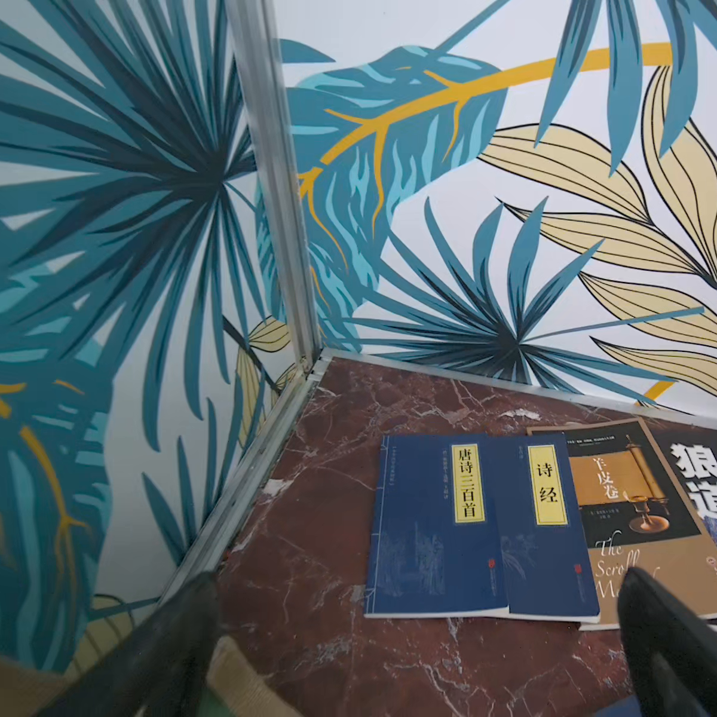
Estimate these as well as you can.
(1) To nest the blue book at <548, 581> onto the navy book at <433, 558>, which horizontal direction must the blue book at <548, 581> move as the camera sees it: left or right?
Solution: left
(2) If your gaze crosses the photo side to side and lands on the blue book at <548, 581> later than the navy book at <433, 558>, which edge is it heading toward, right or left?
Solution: right
